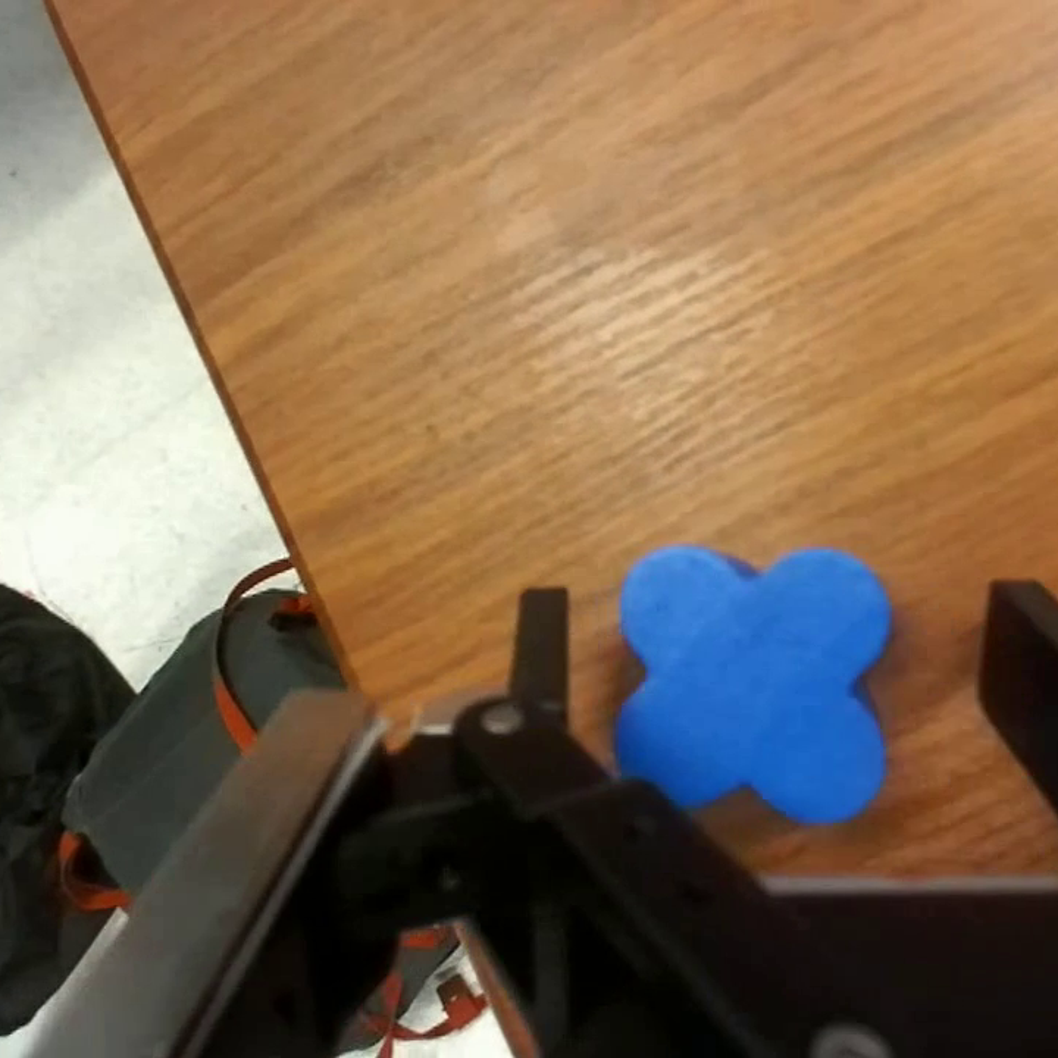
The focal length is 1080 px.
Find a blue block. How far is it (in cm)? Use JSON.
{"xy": [757, 644], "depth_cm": 17.1}
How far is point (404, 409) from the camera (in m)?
0.202
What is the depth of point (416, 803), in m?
0.114
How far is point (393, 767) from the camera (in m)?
0.120
